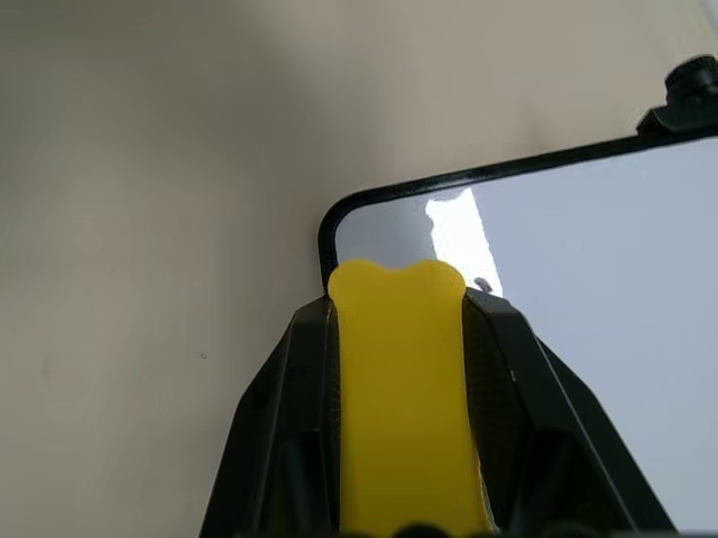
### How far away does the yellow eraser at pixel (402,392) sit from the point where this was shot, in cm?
around 8.1 centimetres

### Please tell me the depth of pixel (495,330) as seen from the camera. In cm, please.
around 7.8 centimetres

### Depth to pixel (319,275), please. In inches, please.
around 4.9 inches

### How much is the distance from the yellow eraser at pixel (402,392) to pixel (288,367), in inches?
around 0.9 inches

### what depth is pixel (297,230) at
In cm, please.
around 12.6 centimetres

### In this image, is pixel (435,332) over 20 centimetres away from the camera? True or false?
false

